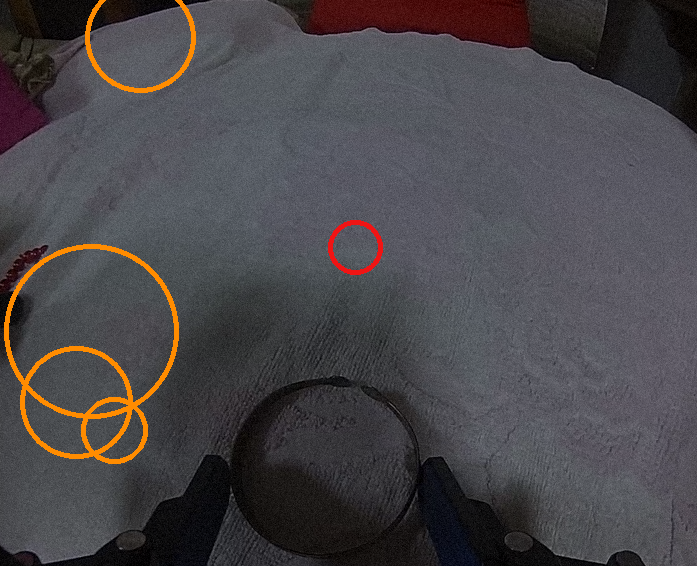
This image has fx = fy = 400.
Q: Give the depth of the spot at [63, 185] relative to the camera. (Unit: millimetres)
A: 271 millimetres
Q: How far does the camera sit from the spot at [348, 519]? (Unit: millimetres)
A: 108 millimetres
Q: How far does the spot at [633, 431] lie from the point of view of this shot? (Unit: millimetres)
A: 123 millimetres
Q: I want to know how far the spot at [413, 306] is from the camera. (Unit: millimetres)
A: 162 millimetres
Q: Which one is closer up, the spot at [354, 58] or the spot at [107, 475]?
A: The spot at [107, 475]
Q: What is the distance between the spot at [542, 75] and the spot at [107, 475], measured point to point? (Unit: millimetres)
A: 543 millimetres
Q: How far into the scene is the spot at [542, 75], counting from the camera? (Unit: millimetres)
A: 398 millimetres
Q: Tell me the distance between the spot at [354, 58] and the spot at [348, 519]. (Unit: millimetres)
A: 441 millimetres
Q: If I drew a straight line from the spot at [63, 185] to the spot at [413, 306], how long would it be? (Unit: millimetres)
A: 304 millimetres
